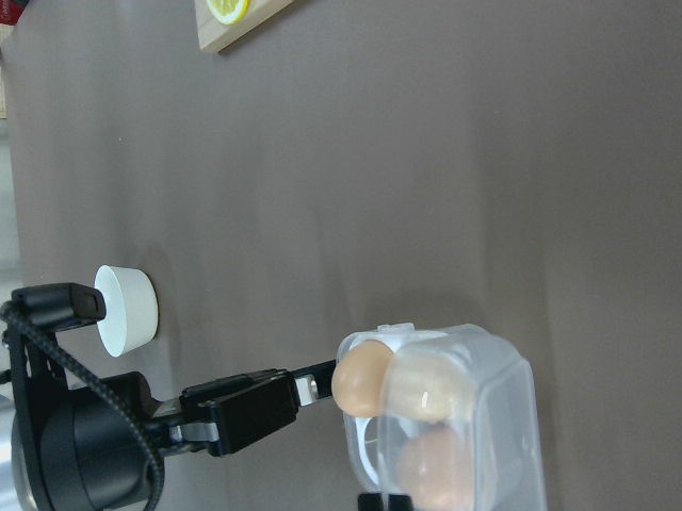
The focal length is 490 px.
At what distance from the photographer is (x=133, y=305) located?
0.600 meters

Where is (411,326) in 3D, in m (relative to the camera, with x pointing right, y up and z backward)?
(0.043, -0.045, -0.304)

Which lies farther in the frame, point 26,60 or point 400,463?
point 26,60

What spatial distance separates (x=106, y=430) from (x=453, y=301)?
20.8 centimetres

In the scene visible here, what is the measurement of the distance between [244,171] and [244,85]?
0.249ft

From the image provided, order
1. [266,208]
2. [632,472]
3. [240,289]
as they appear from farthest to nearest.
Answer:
[240,289] > [266,208] > [632,472]

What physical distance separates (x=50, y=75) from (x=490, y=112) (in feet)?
3.069

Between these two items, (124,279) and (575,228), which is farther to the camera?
(124,279)

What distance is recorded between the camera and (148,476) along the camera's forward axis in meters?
0.271

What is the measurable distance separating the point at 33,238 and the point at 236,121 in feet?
3.082

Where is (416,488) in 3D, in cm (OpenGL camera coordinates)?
(3.0, -9.4, -19.7)

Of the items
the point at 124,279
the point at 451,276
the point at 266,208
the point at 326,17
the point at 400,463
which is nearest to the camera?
the point at 400,463

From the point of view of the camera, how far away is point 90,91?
2.480ft

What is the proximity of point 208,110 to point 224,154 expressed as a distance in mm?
54

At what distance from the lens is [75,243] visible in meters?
0.892

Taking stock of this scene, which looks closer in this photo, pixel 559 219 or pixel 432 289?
pixel 559 219

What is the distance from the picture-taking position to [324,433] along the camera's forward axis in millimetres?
399

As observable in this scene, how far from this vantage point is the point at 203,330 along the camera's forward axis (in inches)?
21.37

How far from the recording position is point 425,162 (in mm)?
301

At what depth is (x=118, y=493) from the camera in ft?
0.880

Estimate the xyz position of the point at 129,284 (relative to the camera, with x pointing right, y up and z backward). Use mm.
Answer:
(-263, -38, -610)

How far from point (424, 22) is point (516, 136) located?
94 millimetres

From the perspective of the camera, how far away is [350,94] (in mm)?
344
